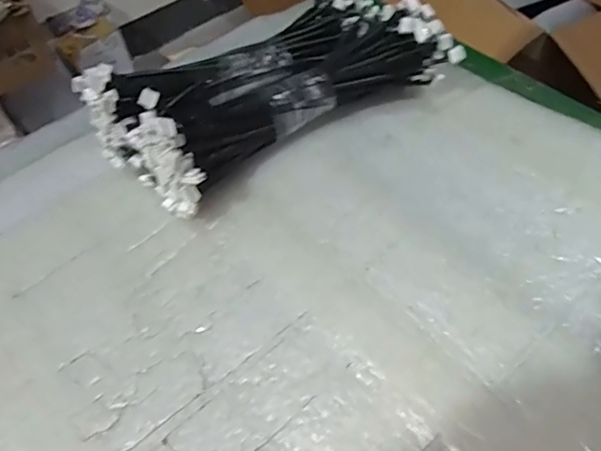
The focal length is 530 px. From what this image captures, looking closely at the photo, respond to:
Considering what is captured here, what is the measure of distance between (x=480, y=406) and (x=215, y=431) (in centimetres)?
15.3

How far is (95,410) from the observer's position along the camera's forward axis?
1.075 feet

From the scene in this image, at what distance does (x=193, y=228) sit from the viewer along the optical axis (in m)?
0.41

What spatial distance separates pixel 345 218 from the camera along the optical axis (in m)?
0.39

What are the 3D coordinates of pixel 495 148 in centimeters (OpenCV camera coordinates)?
(15.8, -6.3, 42.5)

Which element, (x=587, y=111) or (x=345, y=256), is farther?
(x=587, y=111)

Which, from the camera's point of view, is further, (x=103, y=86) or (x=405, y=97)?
(x=405, y=97)

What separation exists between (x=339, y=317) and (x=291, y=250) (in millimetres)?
62

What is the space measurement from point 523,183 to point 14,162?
1.383 ft

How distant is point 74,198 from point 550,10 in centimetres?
153.6

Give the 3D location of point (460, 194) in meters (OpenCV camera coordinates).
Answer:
(0.121, -0.024, 0.398)

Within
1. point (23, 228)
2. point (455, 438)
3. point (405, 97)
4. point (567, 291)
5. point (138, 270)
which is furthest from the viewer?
point (405, 97)

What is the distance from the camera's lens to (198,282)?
373 mm

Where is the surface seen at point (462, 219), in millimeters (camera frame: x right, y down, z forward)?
(118, -4, 384)

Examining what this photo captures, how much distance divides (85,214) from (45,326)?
98mm

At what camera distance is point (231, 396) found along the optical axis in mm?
324

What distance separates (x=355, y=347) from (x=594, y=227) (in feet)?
0.63

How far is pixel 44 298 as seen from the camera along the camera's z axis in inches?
15.21

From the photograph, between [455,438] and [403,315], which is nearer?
[455,438]

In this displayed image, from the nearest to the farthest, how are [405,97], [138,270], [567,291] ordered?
1. [567,291]
2. [138,270]
3. [405,97]

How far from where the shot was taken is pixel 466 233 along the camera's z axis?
1.237ft

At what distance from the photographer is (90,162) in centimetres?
46.0

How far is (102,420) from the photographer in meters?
0.32
